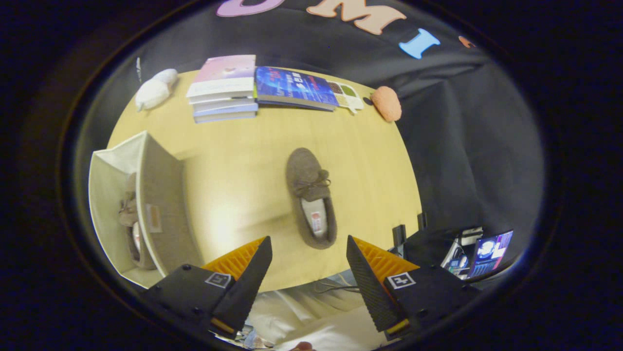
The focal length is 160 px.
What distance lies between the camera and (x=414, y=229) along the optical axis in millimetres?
518

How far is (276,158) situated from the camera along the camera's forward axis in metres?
0.358

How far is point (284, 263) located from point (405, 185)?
1.697ft

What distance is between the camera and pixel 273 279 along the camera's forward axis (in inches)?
10.93

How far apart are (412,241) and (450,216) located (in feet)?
1.730

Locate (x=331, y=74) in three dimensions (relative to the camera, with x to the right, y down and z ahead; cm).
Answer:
(8.3, -63.7, 65.1)

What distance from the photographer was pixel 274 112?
396 millimetres

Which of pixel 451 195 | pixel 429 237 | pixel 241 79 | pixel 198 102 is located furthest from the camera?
pixel 429 237

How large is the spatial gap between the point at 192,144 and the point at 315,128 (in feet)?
1.087

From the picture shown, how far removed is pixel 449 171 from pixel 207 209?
1329 mm

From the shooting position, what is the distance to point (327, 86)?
471 mm

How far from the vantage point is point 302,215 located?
29.4cm

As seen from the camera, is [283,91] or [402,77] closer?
[283,91]

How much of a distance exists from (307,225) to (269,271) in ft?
0.505

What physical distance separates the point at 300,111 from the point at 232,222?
0.387 meters

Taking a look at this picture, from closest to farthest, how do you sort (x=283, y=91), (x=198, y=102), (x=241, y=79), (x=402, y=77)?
(x=198, y=102), (x=241, y=79), (x=283, y=91), (x=402, y=77)

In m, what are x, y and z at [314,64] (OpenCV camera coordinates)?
(-0.005, -0.639, 0.558)

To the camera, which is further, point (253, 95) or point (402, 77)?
point (402, 77)

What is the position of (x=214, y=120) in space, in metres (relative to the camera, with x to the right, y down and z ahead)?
(-0.251, -0.176, 0.313)

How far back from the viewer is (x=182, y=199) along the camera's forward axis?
0.787ft

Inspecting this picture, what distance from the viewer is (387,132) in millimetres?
597

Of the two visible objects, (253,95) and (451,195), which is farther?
(451,195)

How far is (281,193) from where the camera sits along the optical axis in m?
0.341
